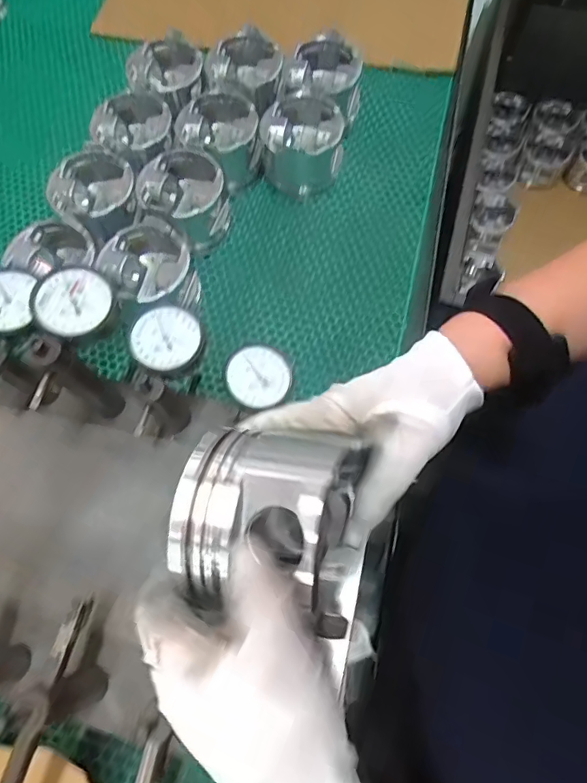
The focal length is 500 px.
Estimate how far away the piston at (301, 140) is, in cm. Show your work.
Edge pixels: (301, 95), (301, 197)
Actual size ≈ 13.2 cm
Size in the image = 197 − 95 = 102 px
Distance from the camera = focal length × actual size ÷ size in the image = 500 × 13.2 ÷ 102 = 64.7 cm
